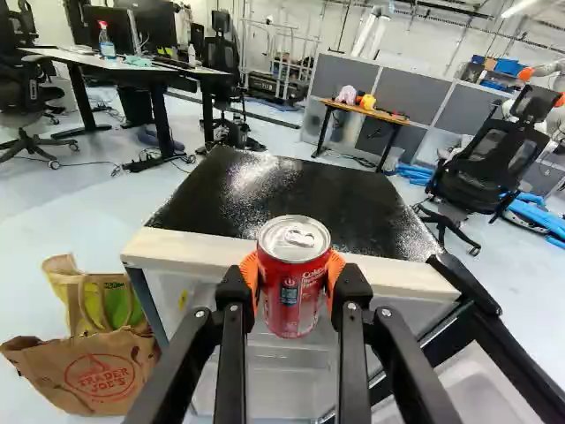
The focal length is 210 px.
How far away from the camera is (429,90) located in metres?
2.452

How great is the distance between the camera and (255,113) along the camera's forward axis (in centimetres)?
432.6

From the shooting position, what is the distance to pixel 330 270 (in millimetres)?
161

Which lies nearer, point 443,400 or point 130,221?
point 443,400

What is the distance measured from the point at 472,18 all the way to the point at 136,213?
8231 millimetres

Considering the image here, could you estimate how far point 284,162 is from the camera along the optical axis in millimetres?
533

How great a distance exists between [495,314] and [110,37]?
2585 mm

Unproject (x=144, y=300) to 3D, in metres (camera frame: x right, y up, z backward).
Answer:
(-0.203, -0.109, -0.288)

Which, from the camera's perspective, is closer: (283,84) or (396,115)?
(396,115)

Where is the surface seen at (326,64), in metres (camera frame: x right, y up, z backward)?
(0.449, 2.044, -2.723)

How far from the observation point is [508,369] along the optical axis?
235 millimetres

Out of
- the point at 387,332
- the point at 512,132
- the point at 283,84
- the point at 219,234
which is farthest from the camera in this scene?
the point at 283,84

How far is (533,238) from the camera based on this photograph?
7.146ft

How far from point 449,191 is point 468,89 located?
161.3cm

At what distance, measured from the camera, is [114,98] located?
11.331 ft

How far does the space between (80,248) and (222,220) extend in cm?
133.9

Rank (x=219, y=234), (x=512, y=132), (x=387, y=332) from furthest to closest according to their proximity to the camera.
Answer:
(x=512, y=132) → (x=219, y=234) → (x=387, y=332)

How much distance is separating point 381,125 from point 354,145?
0.432 meters

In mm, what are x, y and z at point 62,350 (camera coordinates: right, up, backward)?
(-614, -345, -539)

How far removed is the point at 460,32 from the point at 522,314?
23.632ft

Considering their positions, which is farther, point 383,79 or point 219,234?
point 383,79

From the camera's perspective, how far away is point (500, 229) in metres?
2.221

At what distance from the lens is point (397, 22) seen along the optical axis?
5.439 metres
